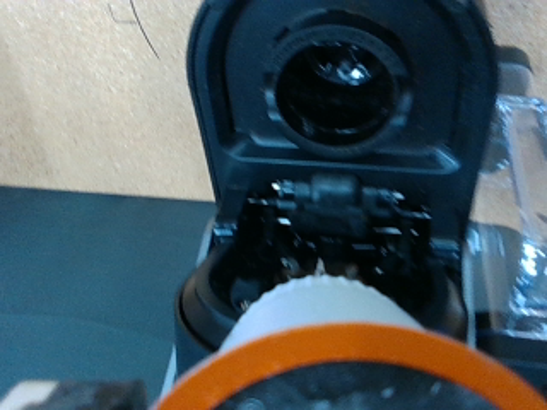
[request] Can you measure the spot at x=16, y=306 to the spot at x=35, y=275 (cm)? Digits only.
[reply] 4.2
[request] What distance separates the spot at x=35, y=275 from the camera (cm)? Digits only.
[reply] 58.7
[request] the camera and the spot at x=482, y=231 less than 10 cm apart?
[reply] No.
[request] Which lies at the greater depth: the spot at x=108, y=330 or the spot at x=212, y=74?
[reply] spot at x=108, y=330
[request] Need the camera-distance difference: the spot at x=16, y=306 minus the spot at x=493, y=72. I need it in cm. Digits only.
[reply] 37.2
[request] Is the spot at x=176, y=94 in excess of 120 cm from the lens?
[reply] No.
